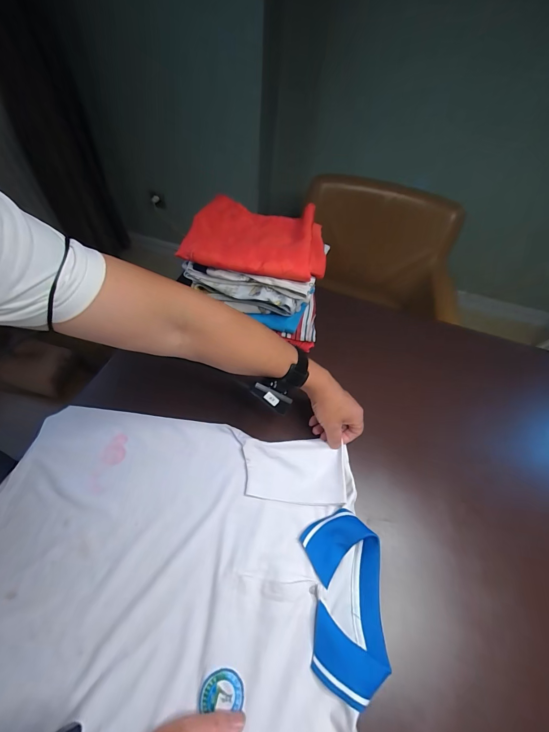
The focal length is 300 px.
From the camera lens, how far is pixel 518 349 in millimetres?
730

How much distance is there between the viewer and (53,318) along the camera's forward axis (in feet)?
0.90

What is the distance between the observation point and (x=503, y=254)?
158.6cm

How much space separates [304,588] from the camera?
0.43 metres

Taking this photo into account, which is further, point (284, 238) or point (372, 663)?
point (284, 238)

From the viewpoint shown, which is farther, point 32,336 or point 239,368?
point 32,336

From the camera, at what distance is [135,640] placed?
389 mm

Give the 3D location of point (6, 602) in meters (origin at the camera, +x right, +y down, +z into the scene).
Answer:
(-0.355, 0.314, 0.404)

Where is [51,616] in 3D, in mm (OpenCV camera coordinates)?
(-291, 327, 397)

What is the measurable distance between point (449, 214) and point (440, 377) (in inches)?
27.47

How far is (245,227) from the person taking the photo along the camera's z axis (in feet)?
1.96

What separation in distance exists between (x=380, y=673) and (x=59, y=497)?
51.3 cm

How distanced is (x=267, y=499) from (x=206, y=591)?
0.15 meters

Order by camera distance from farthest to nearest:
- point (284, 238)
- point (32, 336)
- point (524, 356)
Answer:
1. point (32, 336)
2. point (524, 356)
3. point (284, 238)

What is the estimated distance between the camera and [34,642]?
15.11 inches

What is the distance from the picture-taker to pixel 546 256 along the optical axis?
1.56 m

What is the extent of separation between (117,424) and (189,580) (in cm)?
28.7

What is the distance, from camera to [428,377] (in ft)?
2.48

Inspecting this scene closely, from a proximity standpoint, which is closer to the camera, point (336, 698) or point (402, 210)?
point (336, 698)

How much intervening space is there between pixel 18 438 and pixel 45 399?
120 millimetres

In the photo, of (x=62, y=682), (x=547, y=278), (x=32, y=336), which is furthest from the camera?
(x=547, y=278)

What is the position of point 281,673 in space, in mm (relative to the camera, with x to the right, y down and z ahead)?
(9, 385, 381)

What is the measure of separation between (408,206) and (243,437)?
42.02 inches
